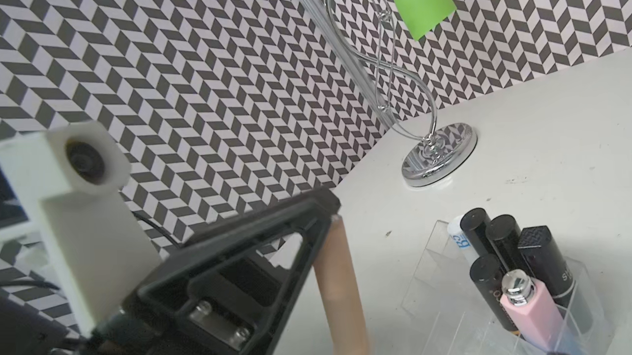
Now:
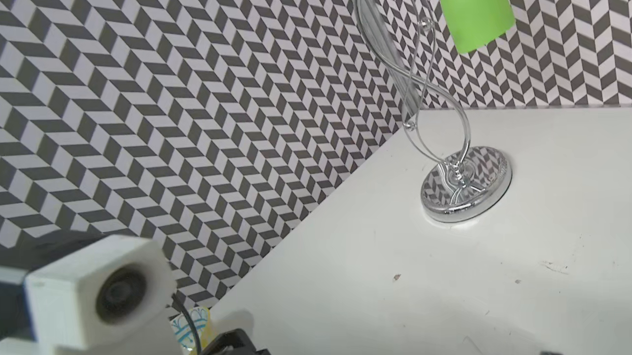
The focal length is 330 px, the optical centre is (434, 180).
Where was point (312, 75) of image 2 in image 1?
[295, 99]
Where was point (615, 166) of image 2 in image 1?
[557, 109]
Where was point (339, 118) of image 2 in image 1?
[322, 136]
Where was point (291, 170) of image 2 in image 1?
[283, 183]
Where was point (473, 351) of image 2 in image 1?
[457, 254]
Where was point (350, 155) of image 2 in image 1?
[336, 168]
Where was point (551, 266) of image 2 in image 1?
[514, 184]
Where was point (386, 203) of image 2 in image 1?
[373, 190]
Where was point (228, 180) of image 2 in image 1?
[225, 194]
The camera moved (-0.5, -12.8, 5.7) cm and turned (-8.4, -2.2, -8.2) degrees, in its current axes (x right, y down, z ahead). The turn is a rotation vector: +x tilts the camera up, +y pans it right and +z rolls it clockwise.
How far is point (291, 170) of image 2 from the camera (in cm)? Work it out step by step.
In image 1: (283, 183)
Lens distortion: small
Corrected for the turn = (283, 183) rotated by (8.4, 2.2, 8.2) degrees = (301, 114)
Parallax in y = 114 - 170 = -56 px
Pixels from centre = 114 - 180 = -66 px
Depth = (focal length × move down - pixels from centre × move ahead) / parallax = (330 × (-12.8) - (-66) × 5.7) / (-56) = (-4224 - (-376.2)) / (-56) = -3847.8 / (-56) = 68.7 cm
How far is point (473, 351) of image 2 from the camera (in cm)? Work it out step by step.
In image 1: (457, 254)
Lens distortion: small, but non-square pixels can throw off triangulation
Depth ≈ 32.0 cm
